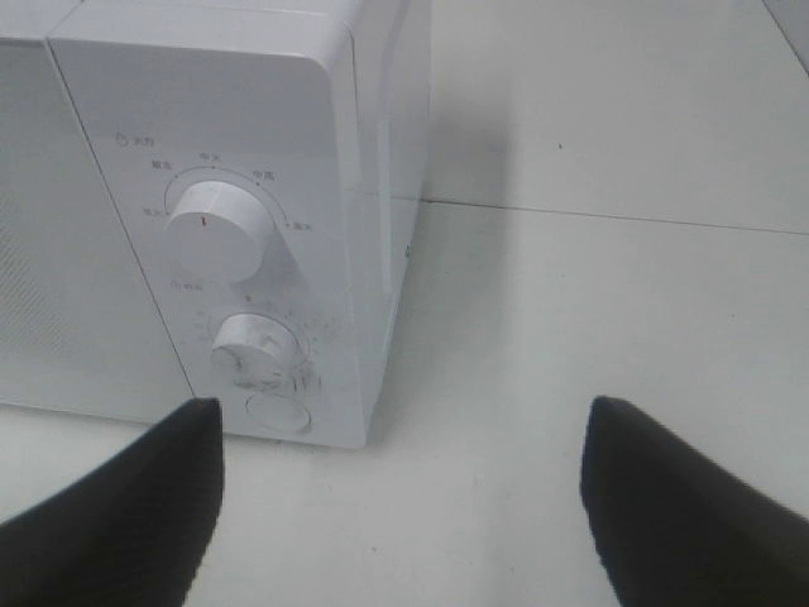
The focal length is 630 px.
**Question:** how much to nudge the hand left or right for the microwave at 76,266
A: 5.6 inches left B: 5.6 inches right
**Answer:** A

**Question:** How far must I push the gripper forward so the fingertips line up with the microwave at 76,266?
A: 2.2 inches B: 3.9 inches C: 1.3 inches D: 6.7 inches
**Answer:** D

